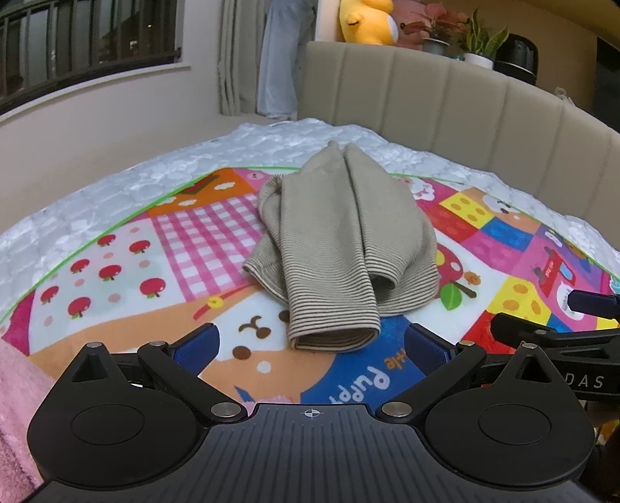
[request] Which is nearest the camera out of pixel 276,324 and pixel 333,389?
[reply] pixel 333,389
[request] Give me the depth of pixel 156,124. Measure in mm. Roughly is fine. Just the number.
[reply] 1345
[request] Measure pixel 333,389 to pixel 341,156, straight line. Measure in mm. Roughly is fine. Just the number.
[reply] 386
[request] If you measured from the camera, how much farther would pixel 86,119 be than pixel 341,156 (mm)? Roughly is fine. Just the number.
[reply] 510
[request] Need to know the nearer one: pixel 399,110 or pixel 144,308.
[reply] pixel 144,308
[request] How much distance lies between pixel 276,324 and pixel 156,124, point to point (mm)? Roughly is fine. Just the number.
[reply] 1581
